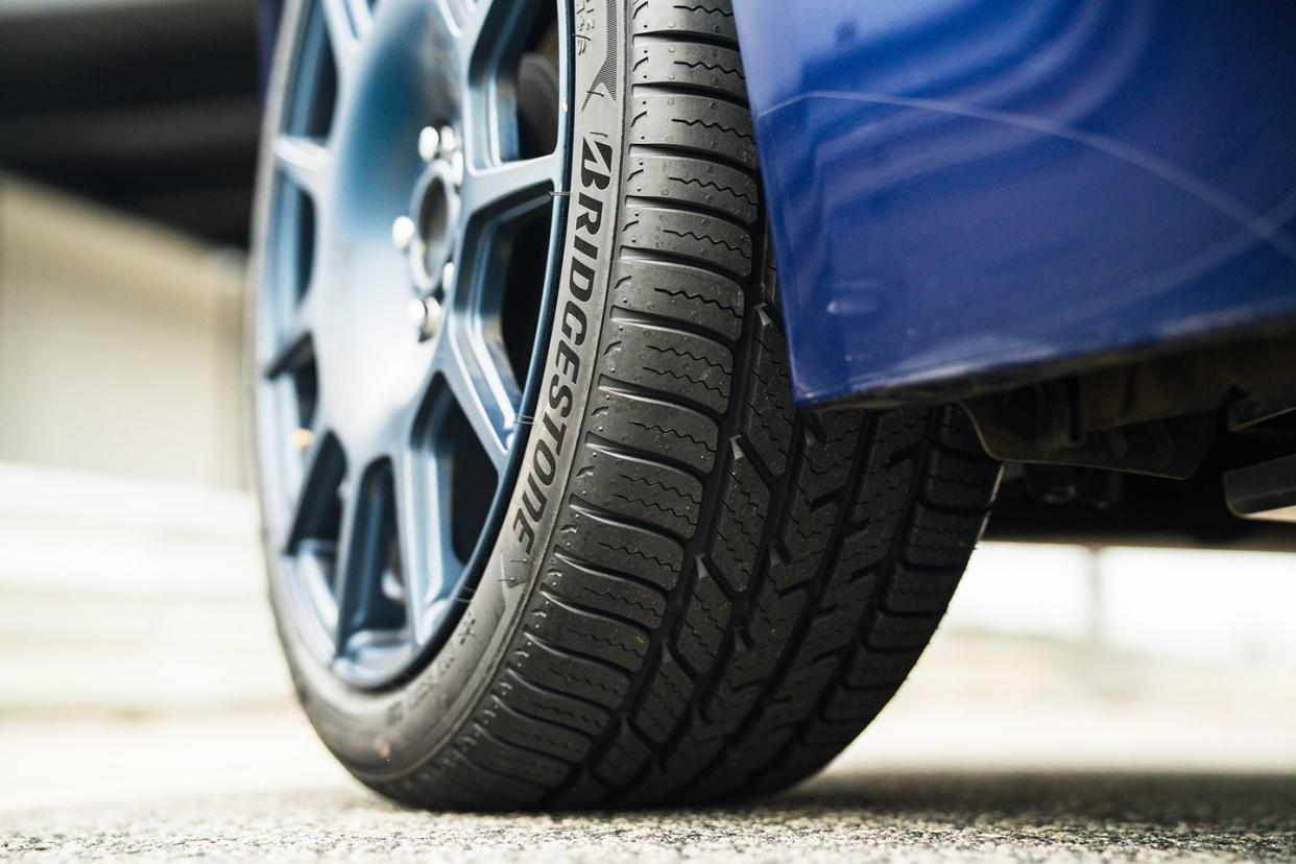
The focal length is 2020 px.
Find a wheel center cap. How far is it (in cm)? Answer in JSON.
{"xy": [433, 226], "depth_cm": 106.3}
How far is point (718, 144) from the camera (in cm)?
87.8
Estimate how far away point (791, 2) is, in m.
0.825
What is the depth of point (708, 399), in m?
0.879
